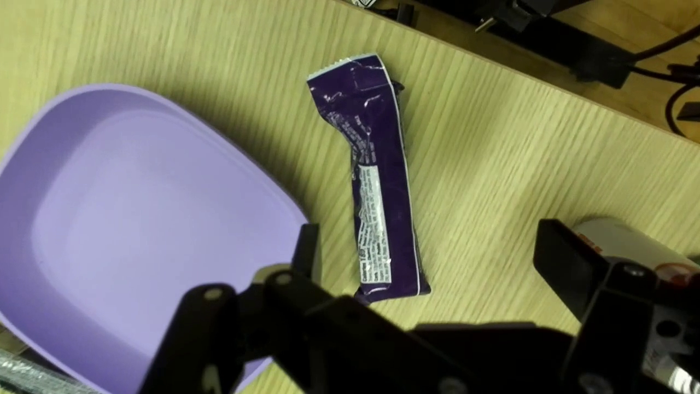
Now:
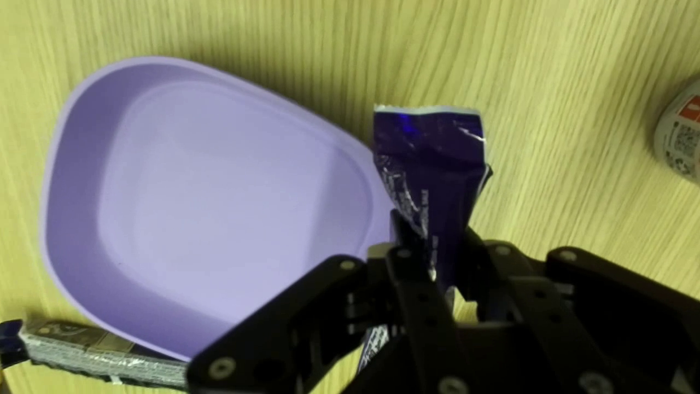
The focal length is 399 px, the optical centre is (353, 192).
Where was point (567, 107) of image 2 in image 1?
[482, 217]
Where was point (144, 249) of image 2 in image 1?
[72, 253]
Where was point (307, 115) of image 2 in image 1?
[254, 167]
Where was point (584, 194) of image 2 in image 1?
[487, 298]
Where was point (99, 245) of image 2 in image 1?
[29, 239]
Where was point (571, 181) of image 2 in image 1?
[477, 283]
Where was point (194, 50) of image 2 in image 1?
[176, 90]
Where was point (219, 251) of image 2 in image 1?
[144, 273]
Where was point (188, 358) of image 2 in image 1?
[77, 373]
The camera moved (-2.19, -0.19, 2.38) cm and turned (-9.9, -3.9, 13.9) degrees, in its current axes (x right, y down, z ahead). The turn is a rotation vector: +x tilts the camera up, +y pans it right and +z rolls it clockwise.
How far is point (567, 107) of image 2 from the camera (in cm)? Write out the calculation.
In image 1: (482, 217)
Lens distortion: small
With the camera's turn undone = (482, 217) rotated by (9.9, 3.9, -13.9) degrees = (508, 112)
Disparity in x = 508 - 567 = -59 px
Pixels from centre = 508 - 353 = 155 px
Depth = (focal length × move right - pixels from centre × move ahead) / disparity = (399 × (-2.19) - 155 × 2.38) / (-59) = (-873.81 - 368.9) / (-59) = -1242.71 / (-59) = 21.1 cm
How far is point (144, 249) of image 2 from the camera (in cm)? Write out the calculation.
In image 1: (72, 253)
Lens distortion: small
With the camera's turn undone = (72, 253) rotated by (9.9, 3.9, -13.9) degrees = (130, 241)
Disparity in x = 130 - 144 = -14 px
Pixels from centre = 130 - 353 = -223 px
Depth = (focal length × move right - pixels from centre × move ahead) / disparity = (399 × (-2.19) - (-223) × 2.38) / (-14) = (-873.81 - (-530.74)) / (-14) = -343.07 / (-14) = 24.5 cm
